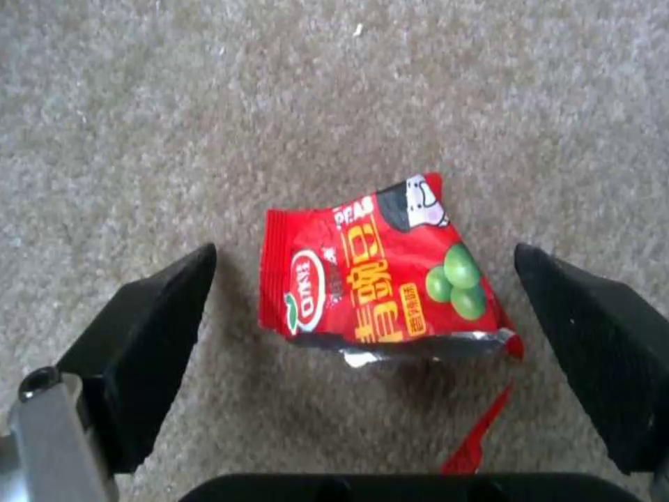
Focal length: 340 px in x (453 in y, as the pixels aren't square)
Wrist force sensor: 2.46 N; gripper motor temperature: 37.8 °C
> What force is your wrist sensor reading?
2.46 N
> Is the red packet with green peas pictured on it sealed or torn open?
Torn open
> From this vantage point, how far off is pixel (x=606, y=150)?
0.131 m
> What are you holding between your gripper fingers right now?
Nothing is being held; the fingers are apart with a gap on either side of the red packet.
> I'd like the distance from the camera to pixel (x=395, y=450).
0.114 m
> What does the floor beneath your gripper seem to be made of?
It seems to be carpet made of short beige-grey fibres.
